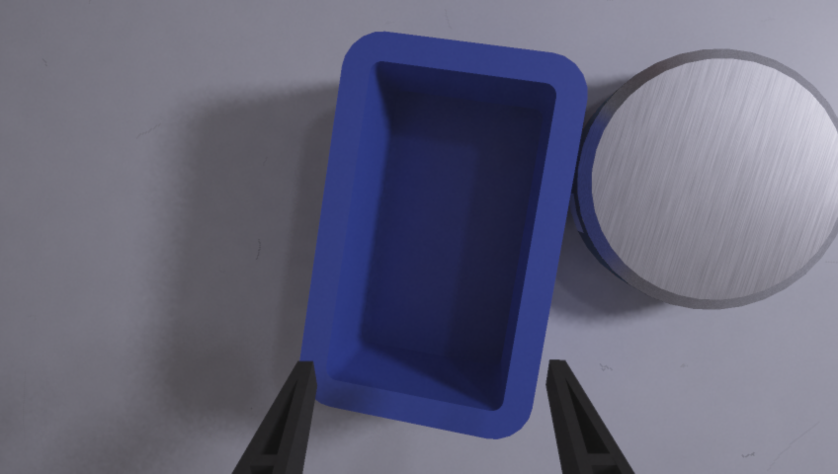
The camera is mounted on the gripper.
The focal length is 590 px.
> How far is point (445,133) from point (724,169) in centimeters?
9.6
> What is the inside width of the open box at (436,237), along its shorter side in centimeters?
5.6
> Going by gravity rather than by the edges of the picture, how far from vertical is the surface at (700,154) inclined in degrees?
90
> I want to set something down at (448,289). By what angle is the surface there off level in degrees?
0
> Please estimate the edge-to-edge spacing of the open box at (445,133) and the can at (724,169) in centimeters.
0.4
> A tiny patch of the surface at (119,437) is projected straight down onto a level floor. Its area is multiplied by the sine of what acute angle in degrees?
90
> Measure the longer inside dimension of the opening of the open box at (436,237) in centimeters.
9.9
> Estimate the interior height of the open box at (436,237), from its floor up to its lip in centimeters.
5.0
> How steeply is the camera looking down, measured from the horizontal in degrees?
82
